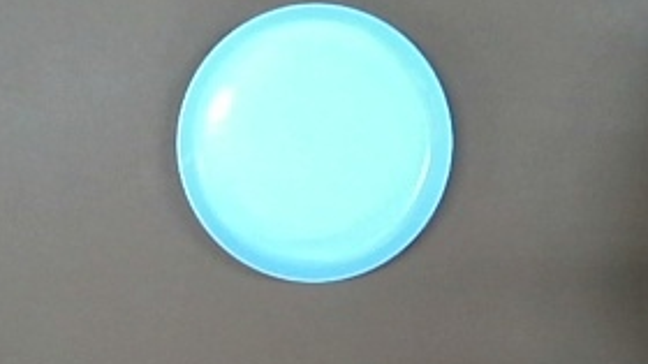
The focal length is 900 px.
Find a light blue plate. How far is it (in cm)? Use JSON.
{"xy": [315, 126], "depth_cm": 61.1}
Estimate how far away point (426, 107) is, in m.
0.603
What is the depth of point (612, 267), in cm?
63.1
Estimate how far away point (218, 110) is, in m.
0.609
